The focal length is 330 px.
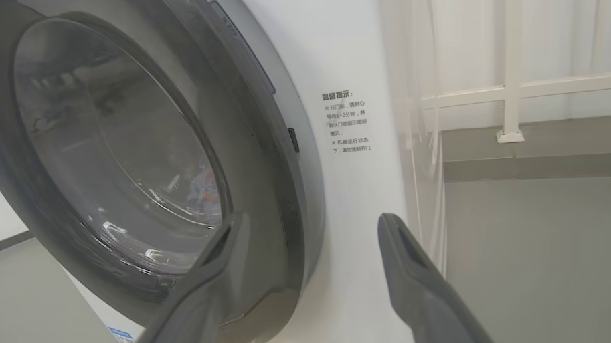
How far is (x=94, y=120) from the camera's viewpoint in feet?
1.449

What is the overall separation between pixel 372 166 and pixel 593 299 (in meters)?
0.614

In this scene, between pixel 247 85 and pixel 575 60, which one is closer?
pixel 247 85

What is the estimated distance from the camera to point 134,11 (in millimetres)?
227

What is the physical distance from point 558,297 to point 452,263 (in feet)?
0.667

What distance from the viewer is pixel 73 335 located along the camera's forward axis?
0.818 m

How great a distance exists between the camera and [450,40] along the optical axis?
1045 millimetres

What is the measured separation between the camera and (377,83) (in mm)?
223

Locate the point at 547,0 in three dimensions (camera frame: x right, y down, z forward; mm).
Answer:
(662, -470, 919)

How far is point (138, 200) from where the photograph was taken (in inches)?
19.15

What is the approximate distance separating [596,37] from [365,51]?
1.068 m

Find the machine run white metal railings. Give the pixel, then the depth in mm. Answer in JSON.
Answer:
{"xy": [545, 89], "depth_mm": 983}

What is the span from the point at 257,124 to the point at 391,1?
120 millimetres

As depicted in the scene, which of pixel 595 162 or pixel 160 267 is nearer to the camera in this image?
pixel 160 267

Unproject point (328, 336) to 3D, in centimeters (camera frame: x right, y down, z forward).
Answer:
(2.6, 19.0, 36.4)

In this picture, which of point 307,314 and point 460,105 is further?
point 460,105

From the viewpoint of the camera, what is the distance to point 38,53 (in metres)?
0.362

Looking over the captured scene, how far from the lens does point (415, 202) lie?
286 millimetres
